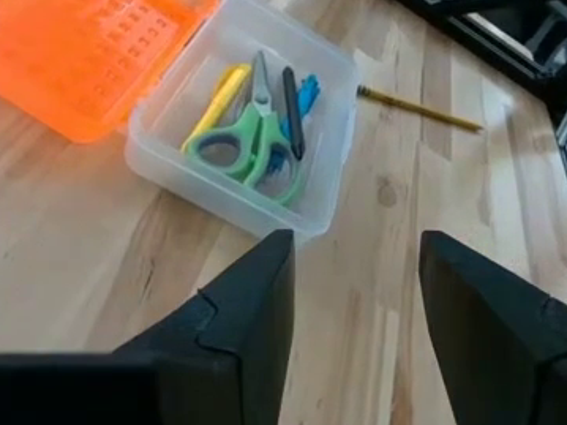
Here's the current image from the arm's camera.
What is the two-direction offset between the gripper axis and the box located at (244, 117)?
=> left: 6.2 centimeters / down: 3.3 centimeters
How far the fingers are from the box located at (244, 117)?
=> 26.0 centimeters
